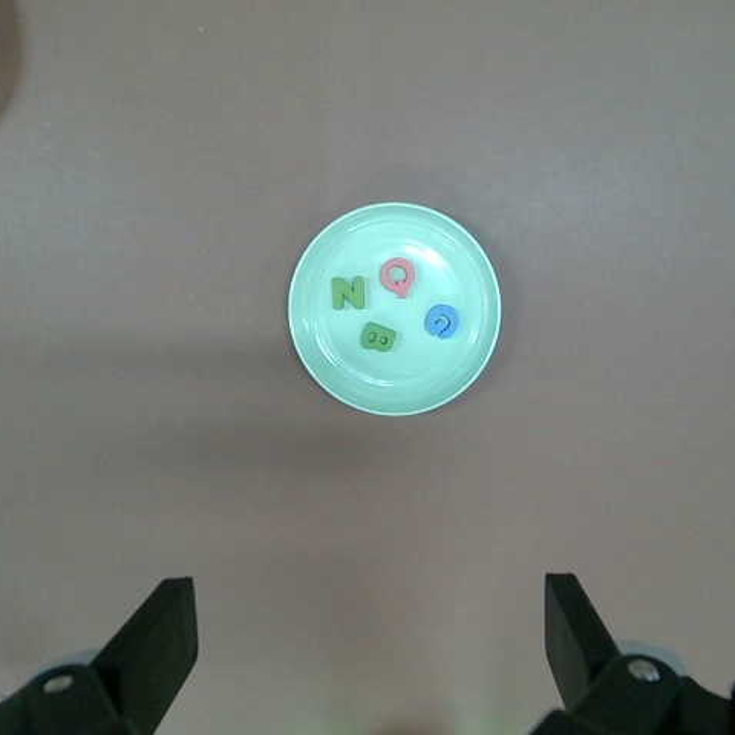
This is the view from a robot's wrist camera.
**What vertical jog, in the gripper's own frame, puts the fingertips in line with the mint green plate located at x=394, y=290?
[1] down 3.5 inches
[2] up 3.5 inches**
[2]

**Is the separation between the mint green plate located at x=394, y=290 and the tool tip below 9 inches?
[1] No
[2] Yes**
[1]

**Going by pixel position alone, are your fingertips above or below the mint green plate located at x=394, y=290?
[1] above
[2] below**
[2]

